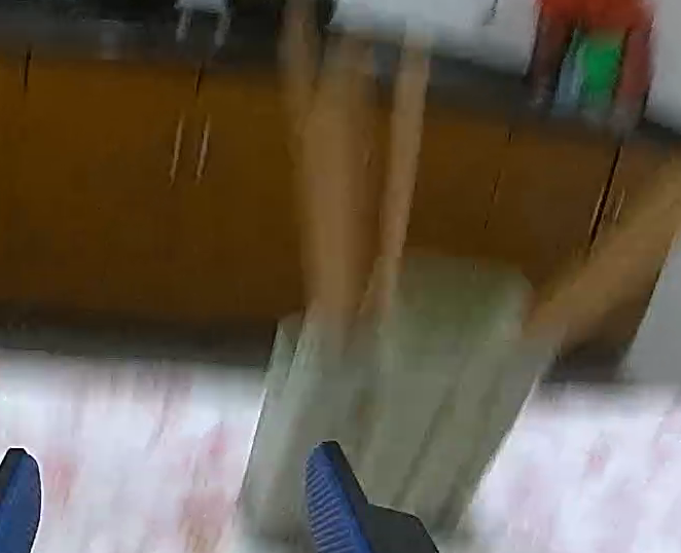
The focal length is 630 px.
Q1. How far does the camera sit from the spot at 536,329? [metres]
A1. 0.299 m

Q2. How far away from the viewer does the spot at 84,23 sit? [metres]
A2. 1.407 m

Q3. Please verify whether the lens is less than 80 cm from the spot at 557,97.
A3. no

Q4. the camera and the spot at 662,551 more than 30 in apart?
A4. no

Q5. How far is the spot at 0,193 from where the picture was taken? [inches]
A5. 50.5 in

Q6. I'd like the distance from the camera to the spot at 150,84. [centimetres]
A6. 128.9 cm

